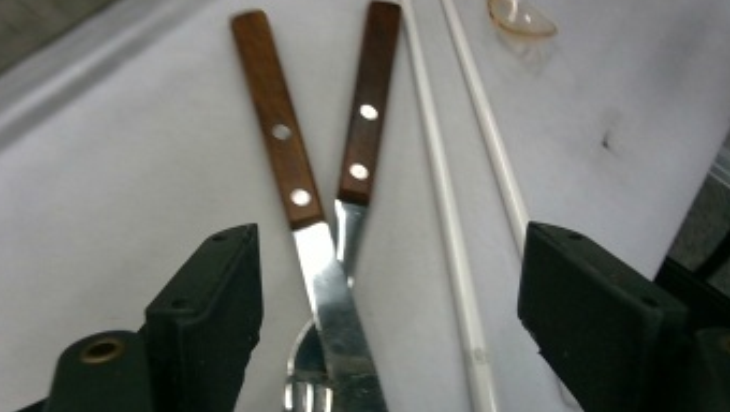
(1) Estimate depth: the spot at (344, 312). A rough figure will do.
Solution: Looks like 16 cm.
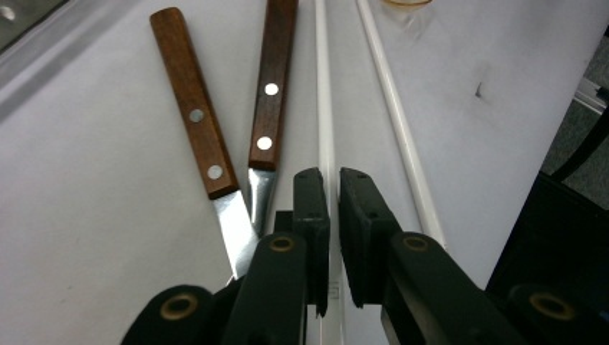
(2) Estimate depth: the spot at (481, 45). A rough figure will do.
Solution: Looks like 18 cm.
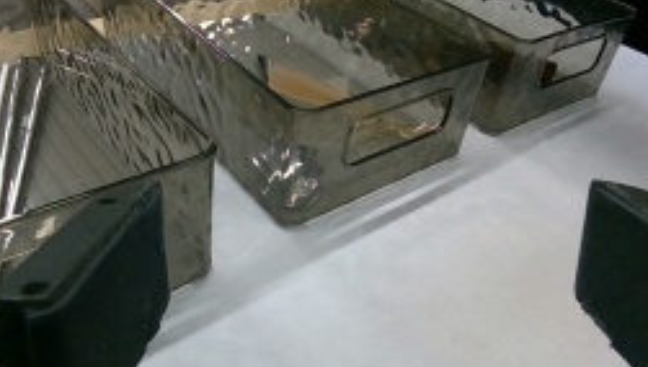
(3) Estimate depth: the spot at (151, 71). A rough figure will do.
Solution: Looks like 39 cm.
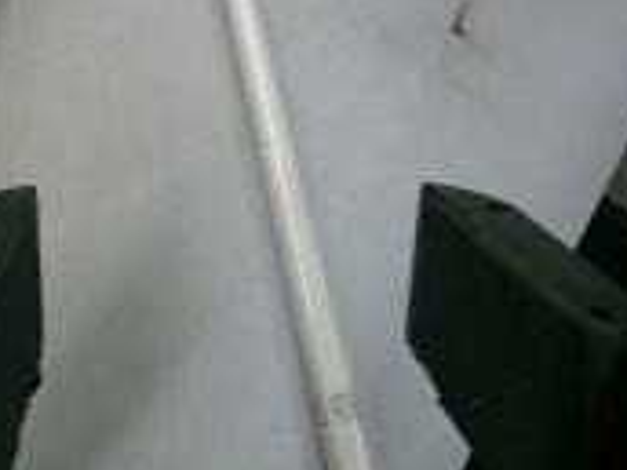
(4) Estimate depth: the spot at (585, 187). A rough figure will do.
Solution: Looks like 18 cm.
